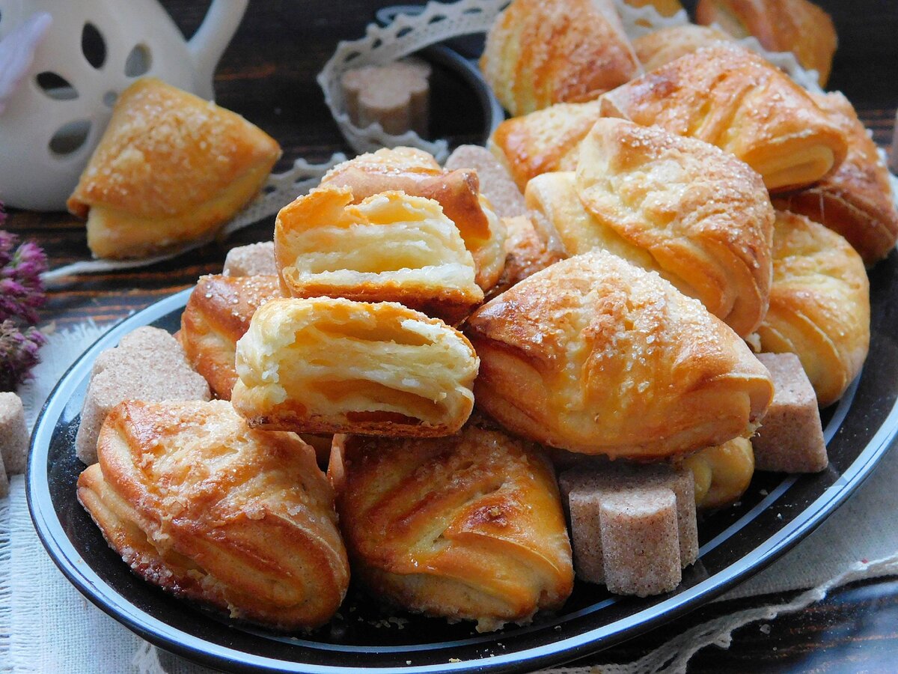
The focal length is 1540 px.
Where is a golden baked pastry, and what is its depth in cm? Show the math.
Position in the image: (614, 365)
Edges: (470, 332), (771, 394)
Size in the image = √((771 − 470)² + (394 − 332)²) = 307 px
Physical size ≈ 7.7 cm
Depth = focal length × physical size ÷ size in the image = 1540 × 7.7 ÷ 307 = 38.6 cm
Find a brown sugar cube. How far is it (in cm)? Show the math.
Position in the image: (135, 381)
Edges: (75, 440), (180, 347)
Size in the image = √((180 − 75)² + (440 − 347)²) = 140 px
Physical size ≈ 3.9 cm
Depth = focal length × physical size ÷ size in the image = 1540 × 3.9 ÷ 140 = 42.9 cm
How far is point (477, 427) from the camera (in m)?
0.400
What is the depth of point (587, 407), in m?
0.385
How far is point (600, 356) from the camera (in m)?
0.384
